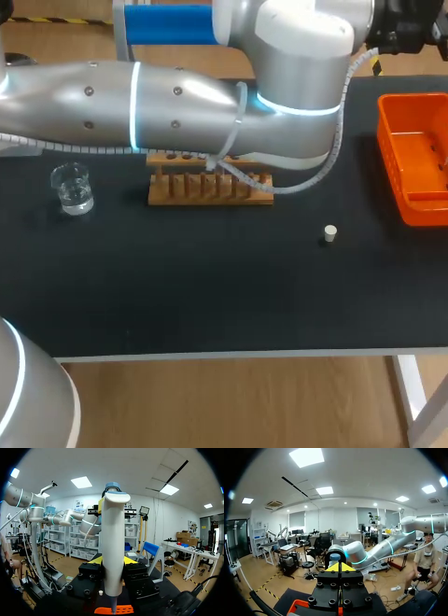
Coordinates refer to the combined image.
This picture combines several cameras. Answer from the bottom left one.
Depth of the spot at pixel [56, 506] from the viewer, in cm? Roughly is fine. 296 cm
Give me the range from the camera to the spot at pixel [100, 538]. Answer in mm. 2223 mm
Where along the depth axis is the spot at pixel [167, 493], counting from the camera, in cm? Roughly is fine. 200 cm
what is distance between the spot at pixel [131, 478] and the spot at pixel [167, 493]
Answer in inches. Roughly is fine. 62 in
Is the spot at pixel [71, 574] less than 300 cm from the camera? yes
